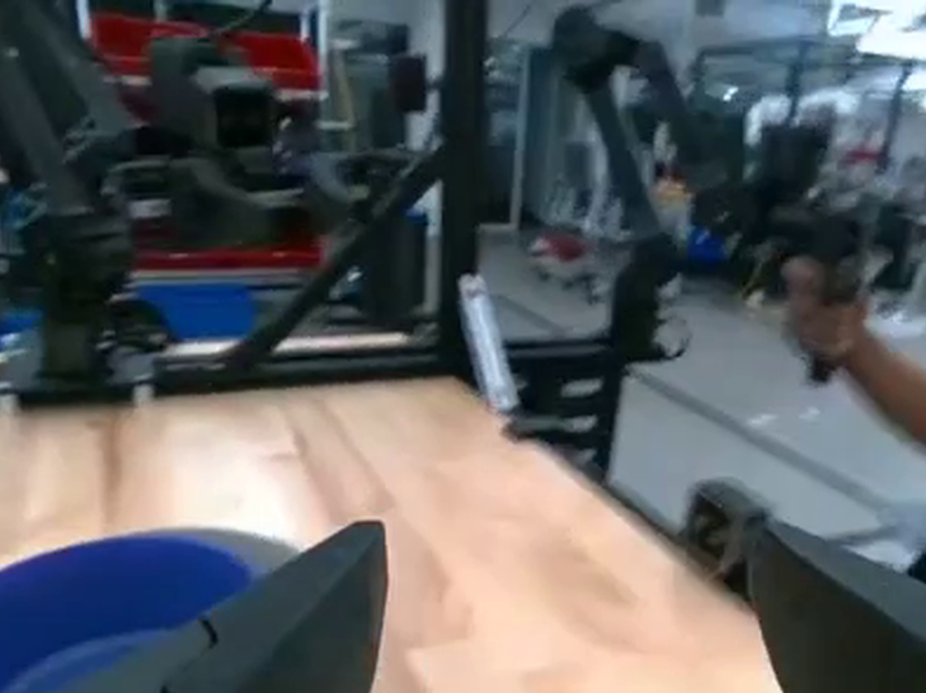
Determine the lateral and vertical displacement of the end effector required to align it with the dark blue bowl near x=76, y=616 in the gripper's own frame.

Move 19.1 cm to the left and 12.8 cm down.

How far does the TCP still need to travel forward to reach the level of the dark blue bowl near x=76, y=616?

That'd be 17.5 cm.

